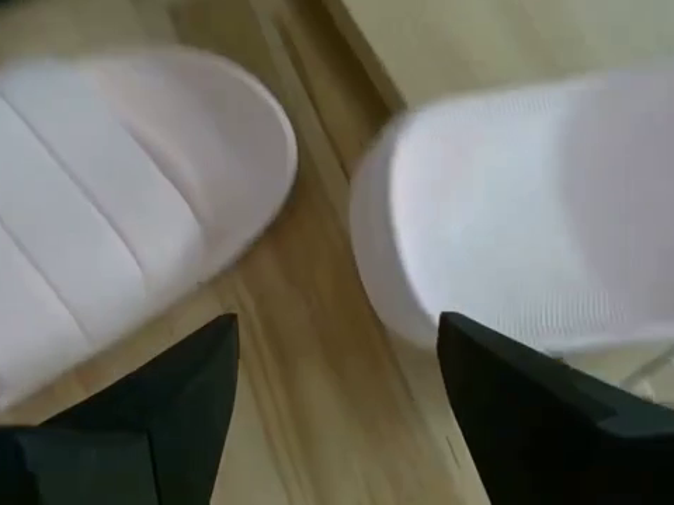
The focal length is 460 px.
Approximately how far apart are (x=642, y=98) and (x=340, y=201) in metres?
0.13

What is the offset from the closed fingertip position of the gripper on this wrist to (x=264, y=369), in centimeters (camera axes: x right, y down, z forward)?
(-3.3, 3.0, 8.0)

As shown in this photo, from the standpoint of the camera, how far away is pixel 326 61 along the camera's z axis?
0.22m

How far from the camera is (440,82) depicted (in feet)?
0.74

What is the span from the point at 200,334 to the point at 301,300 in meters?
0.11

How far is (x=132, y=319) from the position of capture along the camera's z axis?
0.16 m

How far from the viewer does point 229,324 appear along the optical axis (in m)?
0.10

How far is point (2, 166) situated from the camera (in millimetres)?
137

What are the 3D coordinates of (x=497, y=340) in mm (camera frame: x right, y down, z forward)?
(31, 17, 90)

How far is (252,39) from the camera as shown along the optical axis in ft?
0.69

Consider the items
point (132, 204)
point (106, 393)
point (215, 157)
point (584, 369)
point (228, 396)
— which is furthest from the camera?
point (584, 369)

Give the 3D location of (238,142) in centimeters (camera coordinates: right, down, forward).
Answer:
(-4.3, -4.7, 19.3)

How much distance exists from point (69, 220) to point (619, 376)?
0.25 metres

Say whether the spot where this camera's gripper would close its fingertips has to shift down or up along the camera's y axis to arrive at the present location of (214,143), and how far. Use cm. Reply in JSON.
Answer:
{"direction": "up", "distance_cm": 6.5}

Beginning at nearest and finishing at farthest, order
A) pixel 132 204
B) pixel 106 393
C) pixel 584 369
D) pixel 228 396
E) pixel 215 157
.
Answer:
1. pixel 106 393
2. pixel 228 396
3. pixel 132 204
4. pixel 215 157
5. pixel 584 369

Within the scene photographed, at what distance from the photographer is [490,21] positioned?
9.23 inches

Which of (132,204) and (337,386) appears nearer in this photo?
(132,204)

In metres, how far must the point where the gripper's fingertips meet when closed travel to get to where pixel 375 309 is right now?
0.09

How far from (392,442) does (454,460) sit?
0.03 metres

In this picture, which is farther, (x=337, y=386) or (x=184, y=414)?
(x=337, y=386)

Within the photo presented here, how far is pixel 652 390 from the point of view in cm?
22.6

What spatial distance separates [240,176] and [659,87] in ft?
0.59

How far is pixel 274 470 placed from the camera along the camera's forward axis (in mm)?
184

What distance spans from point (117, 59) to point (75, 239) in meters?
0.09

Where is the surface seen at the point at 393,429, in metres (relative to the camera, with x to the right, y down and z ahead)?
(0.024, 0.076, 0.197)

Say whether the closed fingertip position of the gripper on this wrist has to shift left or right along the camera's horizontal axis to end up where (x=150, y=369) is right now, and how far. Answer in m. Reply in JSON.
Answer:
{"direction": "left", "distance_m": 0.033}

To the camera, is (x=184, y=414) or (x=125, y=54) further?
(x=125, y=54)
